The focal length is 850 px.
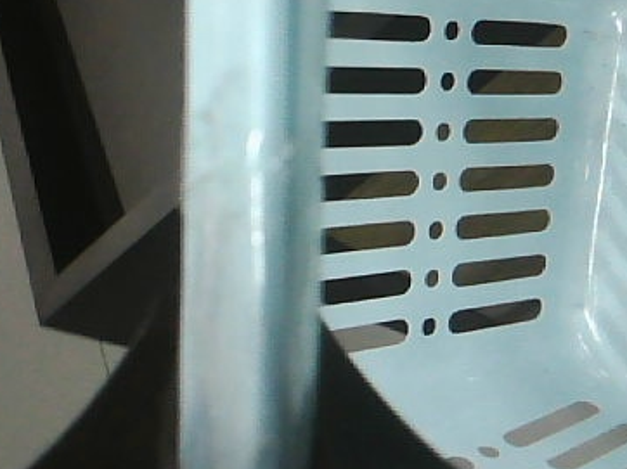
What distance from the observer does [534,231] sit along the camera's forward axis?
0.32 meters

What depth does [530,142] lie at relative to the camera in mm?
312

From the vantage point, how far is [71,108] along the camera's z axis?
0.72m

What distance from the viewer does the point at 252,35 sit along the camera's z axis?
7.8 cm

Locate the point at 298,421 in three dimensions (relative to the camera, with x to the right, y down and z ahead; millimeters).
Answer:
(-2, 18, 84)

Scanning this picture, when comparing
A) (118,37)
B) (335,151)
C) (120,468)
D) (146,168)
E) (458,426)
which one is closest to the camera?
(120,468)

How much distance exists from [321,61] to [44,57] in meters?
0.72

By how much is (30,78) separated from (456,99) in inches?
20.30

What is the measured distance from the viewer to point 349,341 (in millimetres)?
287

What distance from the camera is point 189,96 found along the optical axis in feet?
0.28

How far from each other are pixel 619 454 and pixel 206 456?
244 millimetres

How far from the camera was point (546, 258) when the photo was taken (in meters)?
0.33

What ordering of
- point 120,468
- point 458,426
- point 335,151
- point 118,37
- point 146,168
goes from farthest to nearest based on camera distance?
1. point 118,37
2. point 146,168
3. point 458,426
4. point 335,151
5. point 120,468

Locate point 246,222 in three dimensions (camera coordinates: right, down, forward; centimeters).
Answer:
(-0.6, -0.1, 8.1)

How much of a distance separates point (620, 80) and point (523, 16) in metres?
0.05

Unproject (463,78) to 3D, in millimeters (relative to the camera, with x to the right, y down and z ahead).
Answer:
(50, -52, 289)

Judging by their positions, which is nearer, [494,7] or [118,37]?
[494,7]

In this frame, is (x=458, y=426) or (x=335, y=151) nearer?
(x=335, y=151)

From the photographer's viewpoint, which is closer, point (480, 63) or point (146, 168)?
point (480, 63)

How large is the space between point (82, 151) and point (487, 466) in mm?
495

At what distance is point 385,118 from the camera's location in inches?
10.94

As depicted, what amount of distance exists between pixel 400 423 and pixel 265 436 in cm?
1.3

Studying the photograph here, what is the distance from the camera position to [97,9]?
75.7 centimetres
